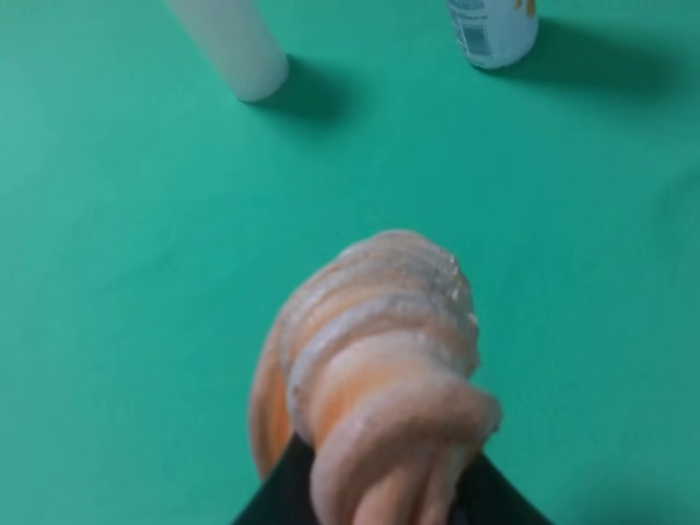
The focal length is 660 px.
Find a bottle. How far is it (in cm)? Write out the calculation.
Location: (491, 28)
Opposite edges: (456, 35), (536, 35)
Size in the image = 536 − 456 = 80 px
Actual size ≈ 5.3 cm
Depth = focal length × actual size ÷ size in the image = 660 × 5.3 ÷ 80 = 43.7 cm
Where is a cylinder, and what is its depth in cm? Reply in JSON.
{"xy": [231, 45], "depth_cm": 46.9}
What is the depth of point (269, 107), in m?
0.506
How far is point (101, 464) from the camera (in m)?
0.099
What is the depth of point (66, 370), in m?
0.448
